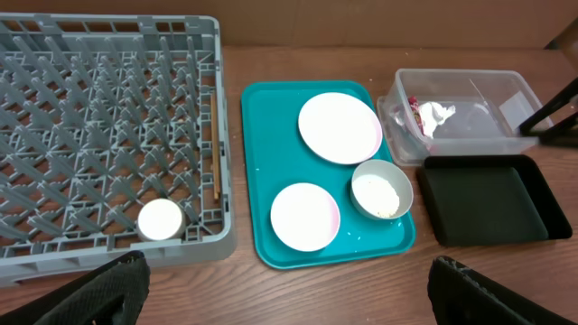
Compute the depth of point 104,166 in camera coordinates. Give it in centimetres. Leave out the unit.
52.6
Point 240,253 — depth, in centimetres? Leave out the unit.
50.7
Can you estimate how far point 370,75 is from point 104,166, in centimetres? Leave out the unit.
63.6
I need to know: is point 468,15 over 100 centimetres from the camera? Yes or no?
no
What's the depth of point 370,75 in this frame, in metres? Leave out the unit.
0.758
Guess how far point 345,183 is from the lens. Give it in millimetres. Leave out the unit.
595
